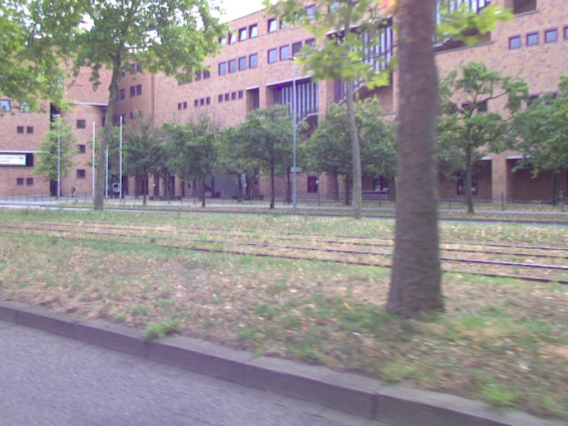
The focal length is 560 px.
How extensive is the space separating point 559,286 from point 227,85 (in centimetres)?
5998

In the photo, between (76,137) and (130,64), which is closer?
(130,64)

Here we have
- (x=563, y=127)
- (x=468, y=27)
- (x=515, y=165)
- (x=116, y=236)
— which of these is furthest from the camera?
(x=515, y=165)

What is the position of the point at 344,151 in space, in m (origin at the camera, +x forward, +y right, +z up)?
(30.57, 3.17, 3.21)

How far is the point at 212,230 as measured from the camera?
1802 cm

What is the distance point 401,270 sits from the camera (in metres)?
9.16

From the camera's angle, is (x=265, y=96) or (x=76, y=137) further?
(x=76, y=137)

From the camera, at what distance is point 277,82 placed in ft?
194

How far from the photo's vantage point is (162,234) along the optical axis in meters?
16.2

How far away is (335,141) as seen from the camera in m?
32.7

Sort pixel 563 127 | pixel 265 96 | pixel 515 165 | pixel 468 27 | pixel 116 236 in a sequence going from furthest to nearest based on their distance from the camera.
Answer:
pixel 265 96, pixel 515 165, pixel 563 127, pixel 116 236, pixel 468 27

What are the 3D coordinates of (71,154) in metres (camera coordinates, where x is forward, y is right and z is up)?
(59.98, -24.05, 6.28)

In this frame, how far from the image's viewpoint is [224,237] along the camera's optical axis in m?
15.5

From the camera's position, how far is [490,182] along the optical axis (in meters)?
48.4

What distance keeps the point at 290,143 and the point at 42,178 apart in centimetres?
3917

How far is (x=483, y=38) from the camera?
5.53m

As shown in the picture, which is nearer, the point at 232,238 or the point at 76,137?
the point at 232,238

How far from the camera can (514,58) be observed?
4305cm

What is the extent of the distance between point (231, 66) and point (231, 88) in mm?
3571

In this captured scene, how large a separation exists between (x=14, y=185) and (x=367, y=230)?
63947mm

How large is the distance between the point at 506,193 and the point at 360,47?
41.1 metres

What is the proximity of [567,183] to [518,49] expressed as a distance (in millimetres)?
10342

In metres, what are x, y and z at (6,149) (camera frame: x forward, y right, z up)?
(67.30, -35.67, 7.81)
